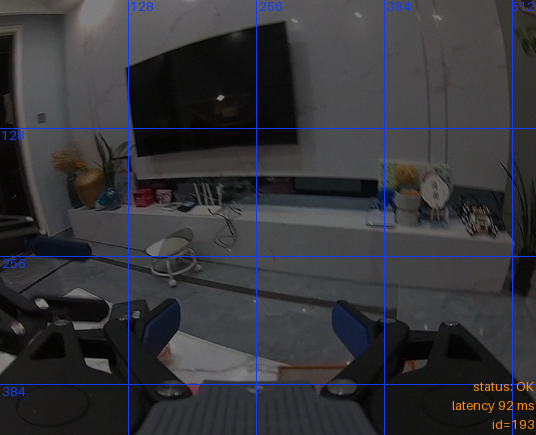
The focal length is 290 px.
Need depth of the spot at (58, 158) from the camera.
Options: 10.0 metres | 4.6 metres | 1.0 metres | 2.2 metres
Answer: 2.2 metres
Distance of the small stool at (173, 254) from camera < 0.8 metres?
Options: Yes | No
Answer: No
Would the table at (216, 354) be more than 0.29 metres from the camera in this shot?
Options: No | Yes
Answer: Yes
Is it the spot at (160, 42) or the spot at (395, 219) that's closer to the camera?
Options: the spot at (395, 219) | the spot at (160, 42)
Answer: the spot at (395, 219)
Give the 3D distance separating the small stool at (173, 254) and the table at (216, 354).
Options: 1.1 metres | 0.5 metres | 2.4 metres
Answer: 1.1 metres
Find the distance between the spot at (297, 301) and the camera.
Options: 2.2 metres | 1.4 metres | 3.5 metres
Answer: 1.4 metres
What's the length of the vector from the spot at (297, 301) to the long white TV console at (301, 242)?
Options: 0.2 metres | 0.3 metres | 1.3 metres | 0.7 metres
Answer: 0.3 metres
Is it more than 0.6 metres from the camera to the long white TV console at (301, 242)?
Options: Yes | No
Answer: Yes
